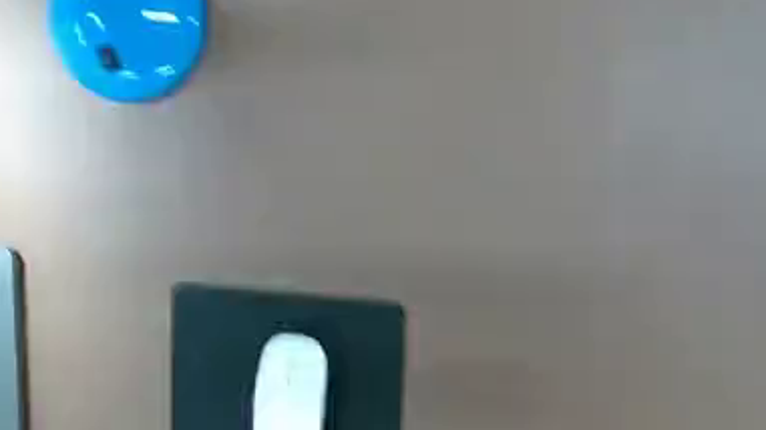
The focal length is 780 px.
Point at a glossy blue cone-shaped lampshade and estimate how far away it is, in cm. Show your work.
Position in the image: (127, 25)
Edges: (51, 17), (206, 17)
Size in pixels = 206 - 51 = 155 px
Physical size: about 13.2 cm
Depth = focal length * physical size / size in pixels = 780 * 13.2 / 155 = 66.4 cm
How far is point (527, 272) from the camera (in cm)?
61.9
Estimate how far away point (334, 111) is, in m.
0.631
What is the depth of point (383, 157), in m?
0.628
